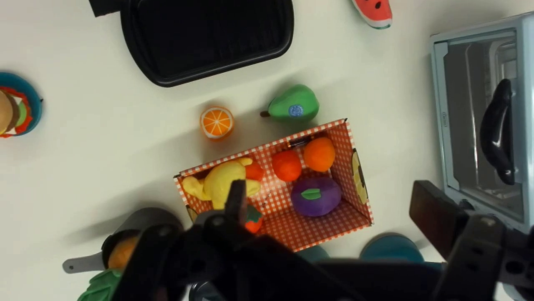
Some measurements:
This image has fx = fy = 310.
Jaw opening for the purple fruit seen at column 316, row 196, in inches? The width across the purple fruit seen at column 316, row 196 works out to 3.3 in.
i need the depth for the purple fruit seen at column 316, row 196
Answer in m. The estimated depth of the purple fruit seen at column 316, row 196 from the camera is 0.496 m.
